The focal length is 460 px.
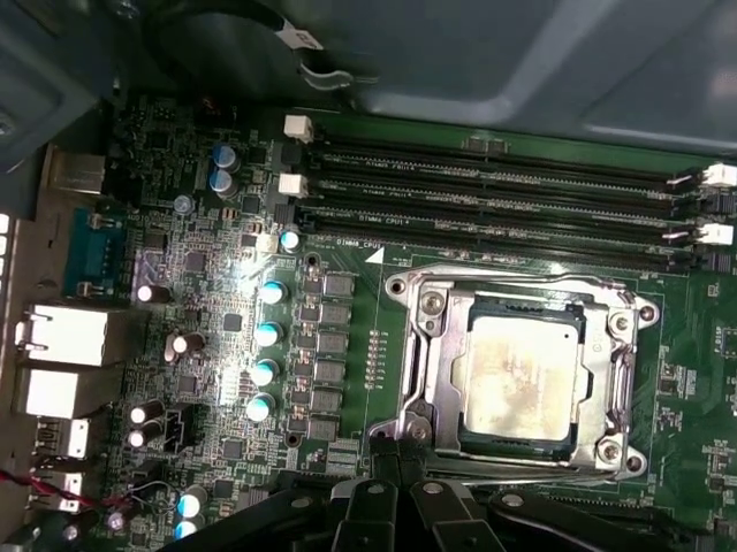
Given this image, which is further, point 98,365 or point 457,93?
point 457,93

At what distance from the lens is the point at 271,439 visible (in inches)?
6.54

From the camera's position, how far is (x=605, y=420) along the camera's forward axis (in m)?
0.163

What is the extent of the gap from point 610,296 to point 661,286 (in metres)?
0.022

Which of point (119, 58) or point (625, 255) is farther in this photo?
point (625, 255)

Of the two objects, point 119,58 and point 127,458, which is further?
point 127,458

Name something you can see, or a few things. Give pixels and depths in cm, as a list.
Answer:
- cpu cover (442, 335): 16.2 cm
- green motherboard (344, 344): 16.2 cm

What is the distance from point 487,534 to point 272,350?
102 millimetres

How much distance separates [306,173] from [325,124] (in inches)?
1.02

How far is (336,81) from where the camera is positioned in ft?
0.495

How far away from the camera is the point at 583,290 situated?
0.167 m

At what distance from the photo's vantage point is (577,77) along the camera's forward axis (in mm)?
132

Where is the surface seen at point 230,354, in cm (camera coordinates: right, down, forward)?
(-5.1, 2.7, 16.7)

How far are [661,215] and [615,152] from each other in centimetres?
2.9

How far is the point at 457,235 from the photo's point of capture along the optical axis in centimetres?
16.6

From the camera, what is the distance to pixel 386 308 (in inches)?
6.63

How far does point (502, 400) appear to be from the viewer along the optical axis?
0.160 metres

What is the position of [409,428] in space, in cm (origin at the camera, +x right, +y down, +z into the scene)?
(1.4, 5.2, 16.1)
